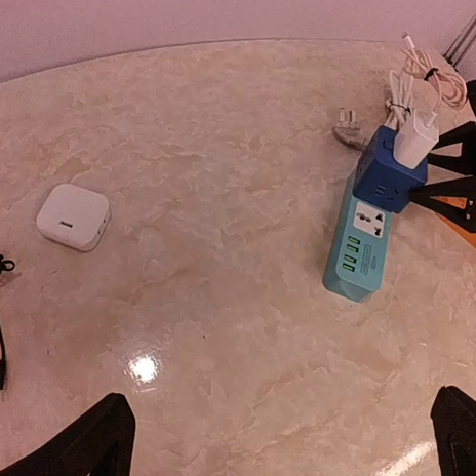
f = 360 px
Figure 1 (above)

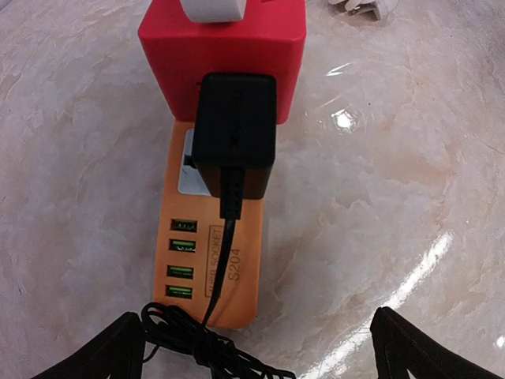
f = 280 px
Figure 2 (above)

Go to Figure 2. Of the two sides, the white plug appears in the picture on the right.
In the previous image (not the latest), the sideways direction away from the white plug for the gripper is left.
